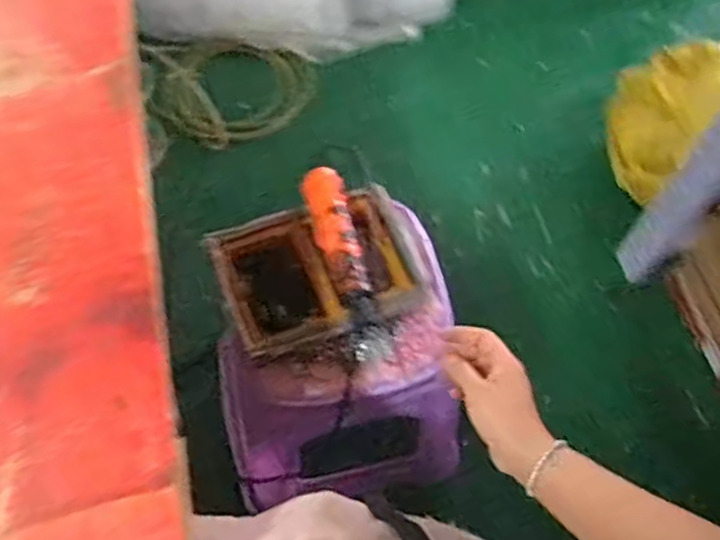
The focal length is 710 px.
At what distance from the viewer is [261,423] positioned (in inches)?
45.58

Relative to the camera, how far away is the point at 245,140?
157.7cm

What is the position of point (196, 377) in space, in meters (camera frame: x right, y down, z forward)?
(-0.304, 0.200, 1.323)

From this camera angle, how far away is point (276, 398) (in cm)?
89.7

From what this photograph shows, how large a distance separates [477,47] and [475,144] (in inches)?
9.24

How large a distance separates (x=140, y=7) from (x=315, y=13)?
1.345 feet

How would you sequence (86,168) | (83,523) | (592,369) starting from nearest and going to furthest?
1. (83,523)
2. (86,168)
3. (592,369)

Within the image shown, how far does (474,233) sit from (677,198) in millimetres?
437

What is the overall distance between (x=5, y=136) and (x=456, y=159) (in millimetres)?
1257

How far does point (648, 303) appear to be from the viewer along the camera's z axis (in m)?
1.491

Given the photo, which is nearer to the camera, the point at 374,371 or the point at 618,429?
the point at 374,371

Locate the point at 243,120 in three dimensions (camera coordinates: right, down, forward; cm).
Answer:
(-25.9, -33.1, 157.5)

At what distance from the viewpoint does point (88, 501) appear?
1.722 feet

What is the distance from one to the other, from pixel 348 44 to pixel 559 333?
885 millimetres

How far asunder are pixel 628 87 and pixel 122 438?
1525 millimetres

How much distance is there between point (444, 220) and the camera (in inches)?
65.48

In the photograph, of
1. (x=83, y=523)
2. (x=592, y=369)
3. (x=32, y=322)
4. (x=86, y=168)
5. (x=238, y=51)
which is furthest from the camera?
(x=238, y=51)

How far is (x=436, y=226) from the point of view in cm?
167.4

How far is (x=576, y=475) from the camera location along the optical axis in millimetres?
535

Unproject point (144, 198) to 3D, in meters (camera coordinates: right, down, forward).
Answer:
(-0.198, -0.065, 0.655)

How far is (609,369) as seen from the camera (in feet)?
4.960

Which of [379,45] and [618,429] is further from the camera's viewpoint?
[379,45]
